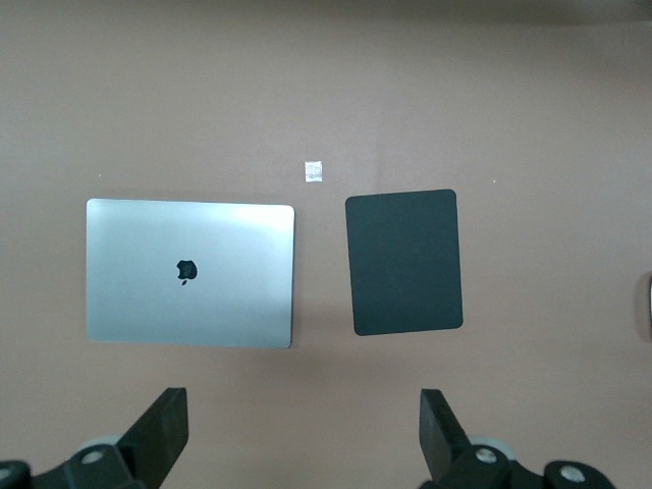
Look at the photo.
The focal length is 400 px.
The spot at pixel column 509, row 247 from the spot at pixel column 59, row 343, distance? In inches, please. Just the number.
27.3
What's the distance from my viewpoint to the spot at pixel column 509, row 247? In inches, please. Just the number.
23.0
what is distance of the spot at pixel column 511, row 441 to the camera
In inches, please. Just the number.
23.7
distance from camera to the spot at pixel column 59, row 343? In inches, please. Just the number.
23.4
